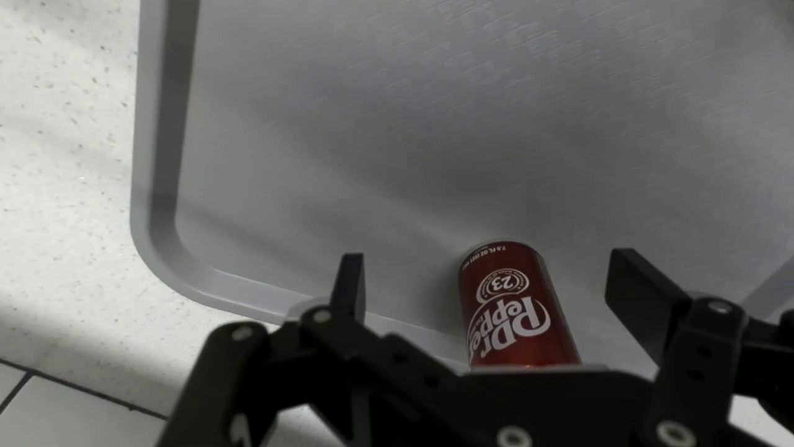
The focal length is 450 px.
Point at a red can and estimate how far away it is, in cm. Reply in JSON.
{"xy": [513, 318], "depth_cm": 23.0}
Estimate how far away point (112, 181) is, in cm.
27.3
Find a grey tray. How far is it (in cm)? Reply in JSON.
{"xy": [398, 131], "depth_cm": 24.8}
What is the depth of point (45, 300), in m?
0.33
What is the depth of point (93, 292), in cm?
32.4
